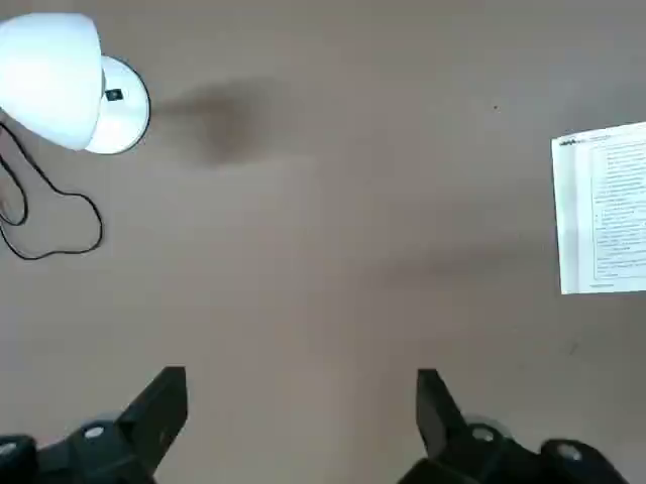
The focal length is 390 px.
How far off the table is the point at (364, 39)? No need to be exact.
approximately 0.00 m
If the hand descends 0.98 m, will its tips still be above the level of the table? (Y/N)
N
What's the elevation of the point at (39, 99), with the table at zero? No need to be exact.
approximately 0.28 m
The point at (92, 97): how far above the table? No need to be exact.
approximately 0.28 m
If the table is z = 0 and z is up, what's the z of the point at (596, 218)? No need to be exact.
approximately 0.02 m
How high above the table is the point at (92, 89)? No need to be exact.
approximately 0.28 m
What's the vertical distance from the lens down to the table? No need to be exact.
approximately 0.60 m
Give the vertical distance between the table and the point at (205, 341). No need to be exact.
approximately 0.00 m
